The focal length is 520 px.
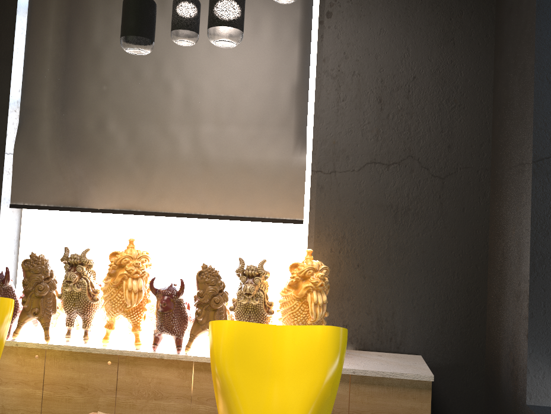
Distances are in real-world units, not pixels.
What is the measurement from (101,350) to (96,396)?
0.29 meters

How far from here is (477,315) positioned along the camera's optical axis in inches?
132

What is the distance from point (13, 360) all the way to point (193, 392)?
112 centimetres

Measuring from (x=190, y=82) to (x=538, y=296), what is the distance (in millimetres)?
2614

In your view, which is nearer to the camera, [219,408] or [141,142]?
[219,408]

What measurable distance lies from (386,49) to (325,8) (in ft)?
1.63

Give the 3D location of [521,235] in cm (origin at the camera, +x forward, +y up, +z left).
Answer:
(279, -15, -130)

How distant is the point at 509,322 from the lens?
9.63ft

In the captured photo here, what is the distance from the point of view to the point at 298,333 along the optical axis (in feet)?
8.01

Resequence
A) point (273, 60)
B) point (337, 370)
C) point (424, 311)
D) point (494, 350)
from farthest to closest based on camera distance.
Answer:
point (273, 60) > point (424, 311) > point (494, 350) > point (337, 370)

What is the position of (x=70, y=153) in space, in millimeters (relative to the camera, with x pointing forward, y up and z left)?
(3838, 392, 1506)

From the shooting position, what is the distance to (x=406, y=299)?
134 inches

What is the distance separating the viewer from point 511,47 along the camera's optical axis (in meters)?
3.02

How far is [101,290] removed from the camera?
317 cm

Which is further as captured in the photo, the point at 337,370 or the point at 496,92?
the point at 496,92

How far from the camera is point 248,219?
3723 mm

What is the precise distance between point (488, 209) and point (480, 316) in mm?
675

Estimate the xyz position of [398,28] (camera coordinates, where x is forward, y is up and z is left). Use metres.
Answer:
(3.40, 1.18, -0.81)

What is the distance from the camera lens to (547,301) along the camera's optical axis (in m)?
2.66

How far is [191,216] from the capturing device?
376 cm

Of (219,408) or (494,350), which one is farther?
(494,350)

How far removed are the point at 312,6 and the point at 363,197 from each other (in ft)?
4.75

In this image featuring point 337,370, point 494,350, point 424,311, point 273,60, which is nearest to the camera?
point 337,370
